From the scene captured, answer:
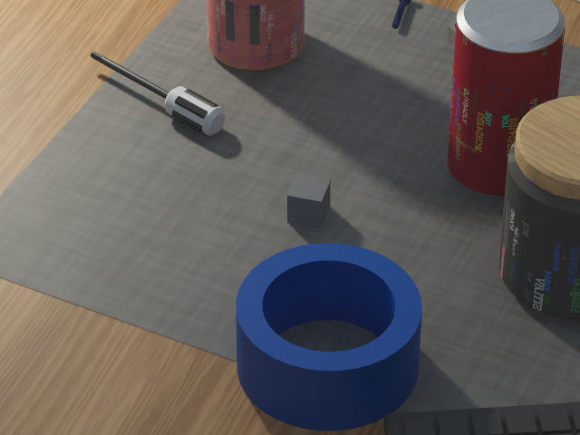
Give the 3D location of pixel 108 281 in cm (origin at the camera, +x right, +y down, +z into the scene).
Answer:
(-11.0, 3.9, 137.5)

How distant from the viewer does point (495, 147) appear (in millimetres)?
1403

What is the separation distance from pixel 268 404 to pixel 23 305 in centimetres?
17.4

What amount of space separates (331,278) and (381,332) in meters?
0.043

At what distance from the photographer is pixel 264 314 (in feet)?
4.285

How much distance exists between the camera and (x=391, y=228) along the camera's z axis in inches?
55.59

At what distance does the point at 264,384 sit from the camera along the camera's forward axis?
1277mm

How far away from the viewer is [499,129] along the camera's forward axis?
139.3cm

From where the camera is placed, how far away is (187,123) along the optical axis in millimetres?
1478

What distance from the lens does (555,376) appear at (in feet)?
4.312

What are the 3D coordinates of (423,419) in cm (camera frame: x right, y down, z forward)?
(7.5, 11.3, 126.5)

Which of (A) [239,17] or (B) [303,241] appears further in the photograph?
(A) [239,17]

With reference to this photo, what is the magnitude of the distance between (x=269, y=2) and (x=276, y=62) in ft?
0.167

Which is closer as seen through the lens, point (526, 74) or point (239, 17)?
point (526, 74)

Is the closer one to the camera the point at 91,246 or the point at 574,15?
the point at 91,246

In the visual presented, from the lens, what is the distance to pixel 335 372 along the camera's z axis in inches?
49.22

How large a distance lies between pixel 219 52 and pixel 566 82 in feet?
0.771
